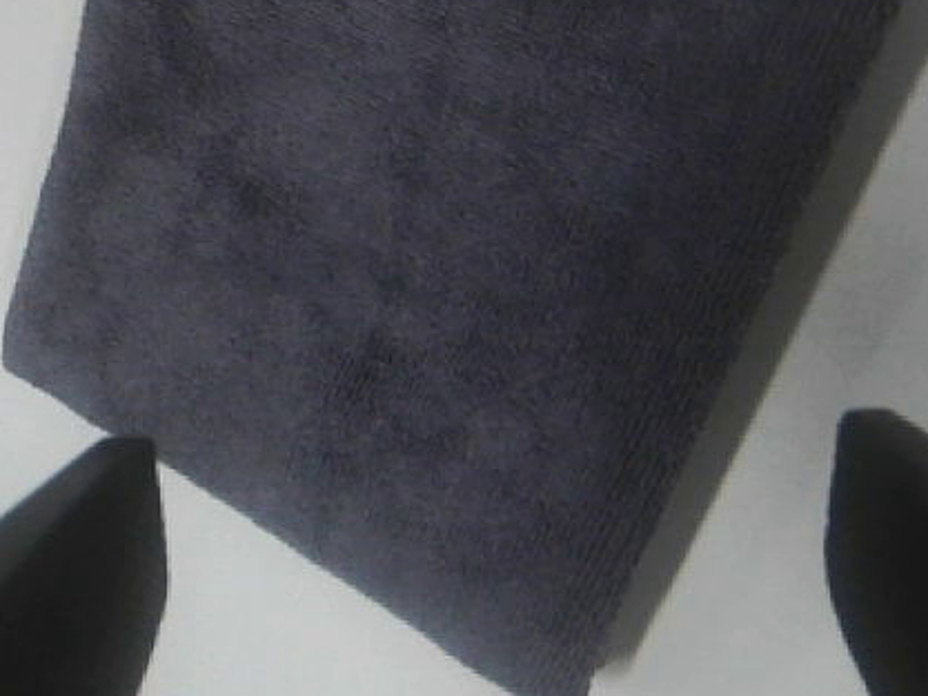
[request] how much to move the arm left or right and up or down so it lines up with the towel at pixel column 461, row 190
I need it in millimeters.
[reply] Left: 2 millimeters and up: 9 millimeters.
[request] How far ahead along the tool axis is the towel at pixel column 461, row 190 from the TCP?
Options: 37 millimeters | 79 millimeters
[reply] 79 millimeters
